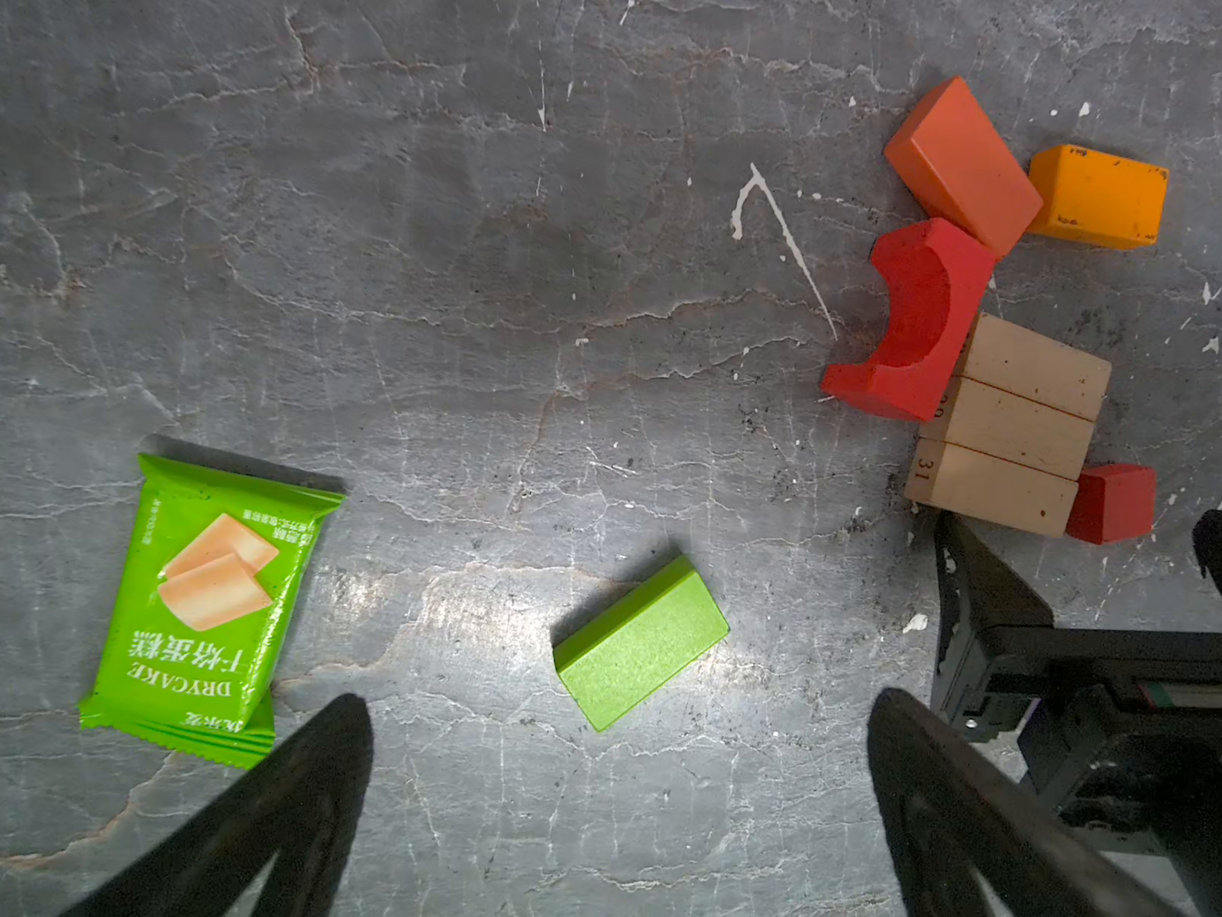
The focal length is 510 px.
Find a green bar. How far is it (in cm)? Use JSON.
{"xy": [638, 643], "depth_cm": 18.5}
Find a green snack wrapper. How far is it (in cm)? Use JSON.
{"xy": [207, 604], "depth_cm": 15.1}
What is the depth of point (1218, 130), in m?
0.235
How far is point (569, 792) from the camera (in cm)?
20.2
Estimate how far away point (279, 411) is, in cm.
16.2
